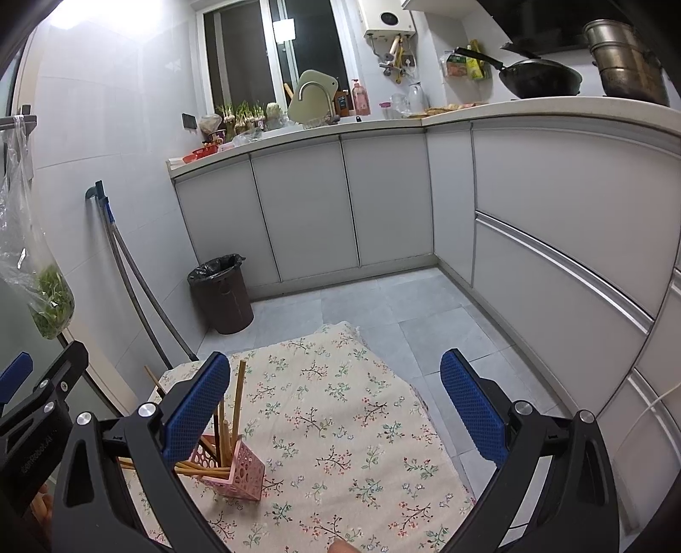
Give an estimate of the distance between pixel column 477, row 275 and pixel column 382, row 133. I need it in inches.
around 29.1 in
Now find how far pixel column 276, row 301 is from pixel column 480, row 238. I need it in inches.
around 39.3 in
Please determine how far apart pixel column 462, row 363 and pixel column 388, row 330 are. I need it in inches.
around 36.6 in
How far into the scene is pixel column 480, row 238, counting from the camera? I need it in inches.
around 33.3 in
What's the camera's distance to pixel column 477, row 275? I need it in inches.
around 36.3 in
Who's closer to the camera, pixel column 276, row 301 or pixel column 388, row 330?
pixel column 388, row 330
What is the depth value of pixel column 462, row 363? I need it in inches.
around 3.7 in
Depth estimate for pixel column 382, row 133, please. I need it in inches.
around 40.6 in
